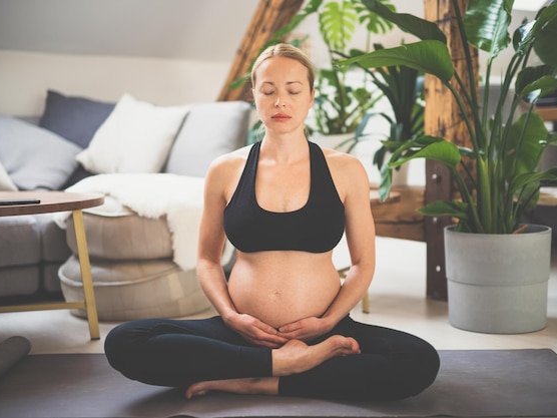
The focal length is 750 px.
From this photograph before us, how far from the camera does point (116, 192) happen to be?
278 centimetres

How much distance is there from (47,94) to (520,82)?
8.59 ft

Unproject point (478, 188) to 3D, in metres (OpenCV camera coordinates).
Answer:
(0.69, -0.07, 2.56)

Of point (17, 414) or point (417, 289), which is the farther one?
point (417, 289)

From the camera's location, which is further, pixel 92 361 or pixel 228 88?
pixel 228 88

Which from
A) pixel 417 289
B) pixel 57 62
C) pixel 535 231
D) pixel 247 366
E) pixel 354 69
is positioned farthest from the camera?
pixel 354 69

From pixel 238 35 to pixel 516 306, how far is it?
274 cm

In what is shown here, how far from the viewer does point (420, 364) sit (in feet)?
5.72

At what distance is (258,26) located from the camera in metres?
4.44

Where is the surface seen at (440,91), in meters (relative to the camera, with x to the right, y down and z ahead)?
(0.64, -0.46, 2.92)

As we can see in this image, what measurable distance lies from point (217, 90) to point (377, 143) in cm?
143

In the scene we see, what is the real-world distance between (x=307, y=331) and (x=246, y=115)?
77.2 inches

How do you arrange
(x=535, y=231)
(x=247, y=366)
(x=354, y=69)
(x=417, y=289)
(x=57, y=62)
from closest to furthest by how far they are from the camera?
(x=247, y=366), (x=535, y=231), (x=417, y=289), (x=57, y=62), (x=354, y=69)

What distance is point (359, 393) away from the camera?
175cm

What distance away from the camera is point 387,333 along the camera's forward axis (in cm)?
184

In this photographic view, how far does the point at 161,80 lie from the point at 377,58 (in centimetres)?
247

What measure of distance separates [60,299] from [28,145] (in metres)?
0.89

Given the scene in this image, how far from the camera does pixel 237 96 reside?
15.1 ft

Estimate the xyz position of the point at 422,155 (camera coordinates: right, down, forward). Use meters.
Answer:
(0.45, -0.17, 2.33)

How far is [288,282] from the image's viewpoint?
1.81 metres

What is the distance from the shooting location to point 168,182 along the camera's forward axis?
2884 mm

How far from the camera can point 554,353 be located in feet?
7.20

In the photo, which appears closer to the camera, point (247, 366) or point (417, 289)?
point (247, 366)
